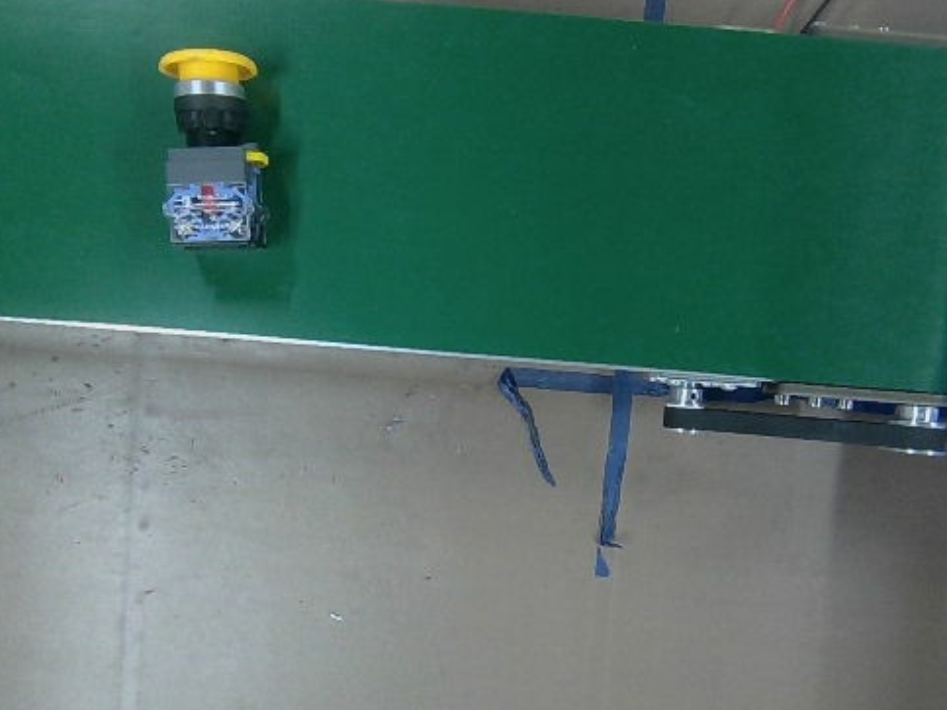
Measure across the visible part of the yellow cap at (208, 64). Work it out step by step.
Real span ≈ 4.0 cm
Edges: (159, 61), (257, 68)
Span in the image = √((257 − 159)² + (68 − 61)²) = 98 px
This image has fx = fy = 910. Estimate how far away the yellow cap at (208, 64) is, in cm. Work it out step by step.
Depth = focal length × real span ÷ span in the image = 910 × 4.0 ÷ 98 = 37.1 cm
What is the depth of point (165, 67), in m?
0.383
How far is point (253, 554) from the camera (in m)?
0.478
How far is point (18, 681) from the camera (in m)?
0.482
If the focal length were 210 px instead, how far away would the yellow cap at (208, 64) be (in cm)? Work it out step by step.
Depth = focal length × real span ÷ span in the image = 210 × 4.0 ÷ 98 = 8.6 cm
